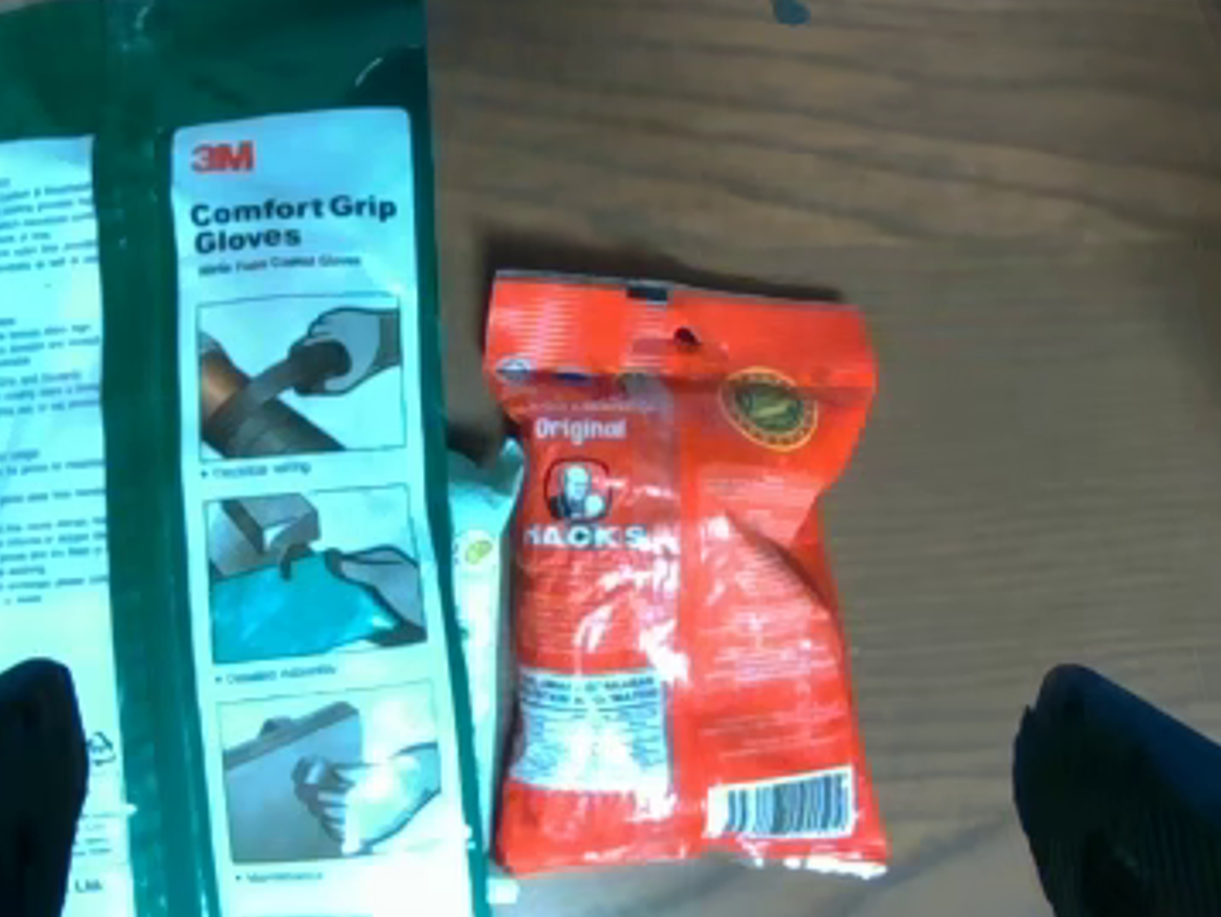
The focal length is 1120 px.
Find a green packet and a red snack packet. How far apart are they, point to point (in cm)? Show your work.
Green packet: at (169, 124), depth: about 28.2 cm
Red snack packet: at (685, 395), depth: about 30.1 cm
Difference across the image: about 15.1 cm
Depth difference = 30.1 - 28.2 = 1.9 cm
Distance = sqrt(difference across the image^2 + depth difference^2) = sqrt(15.1^2 + 1.9^2) = 15.2 cm
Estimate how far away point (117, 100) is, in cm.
28.5
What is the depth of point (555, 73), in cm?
33.4
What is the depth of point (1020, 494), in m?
0.353
